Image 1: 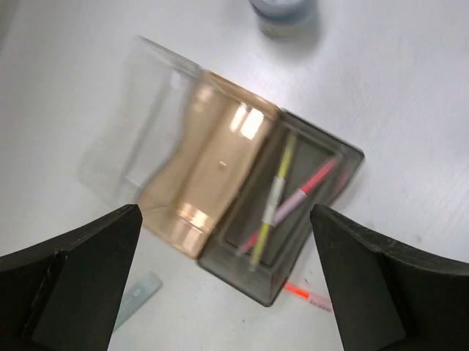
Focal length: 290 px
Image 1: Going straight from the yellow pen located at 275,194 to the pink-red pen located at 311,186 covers 4 cm.
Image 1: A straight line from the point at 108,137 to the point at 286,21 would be 25 cm long.
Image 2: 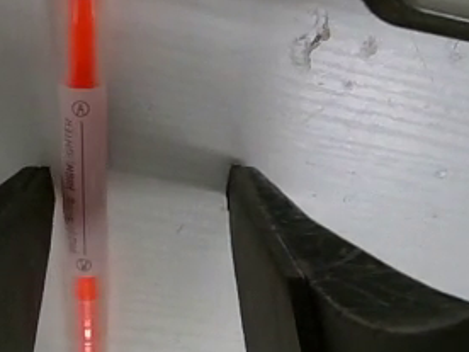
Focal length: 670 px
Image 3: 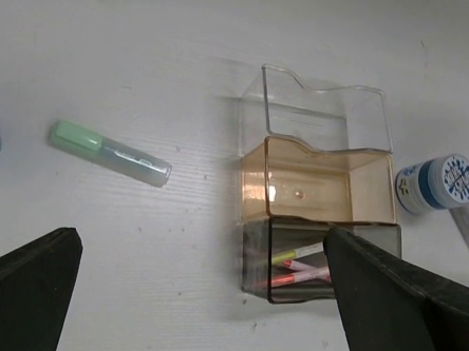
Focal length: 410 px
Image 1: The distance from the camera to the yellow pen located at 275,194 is 30 cm.
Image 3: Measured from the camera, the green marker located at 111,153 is 39 cm away.
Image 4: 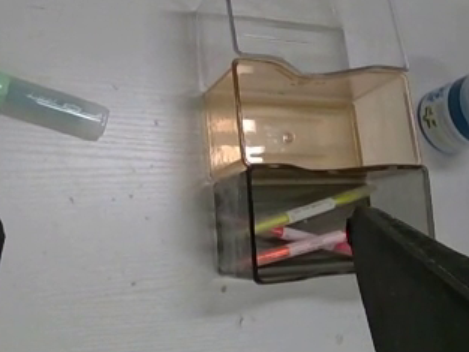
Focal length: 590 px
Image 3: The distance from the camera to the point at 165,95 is 44 cm.
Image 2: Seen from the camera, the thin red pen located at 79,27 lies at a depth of 13 cm.
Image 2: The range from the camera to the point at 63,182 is 15 cm.
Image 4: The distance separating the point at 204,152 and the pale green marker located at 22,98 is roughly 14 cm.
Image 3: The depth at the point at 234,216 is 44 cm.
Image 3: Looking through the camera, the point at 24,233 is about 35 cm away.
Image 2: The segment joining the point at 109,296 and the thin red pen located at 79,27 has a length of 7 cm.
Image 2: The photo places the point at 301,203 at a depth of 16 cm.
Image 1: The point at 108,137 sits 36 cm from the camera.
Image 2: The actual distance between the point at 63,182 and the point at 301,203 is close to 5 cm.
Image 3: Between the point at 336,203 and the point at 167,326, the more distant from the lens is the point at 336,203.
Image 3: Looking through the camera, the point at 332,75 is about 55 cm away.
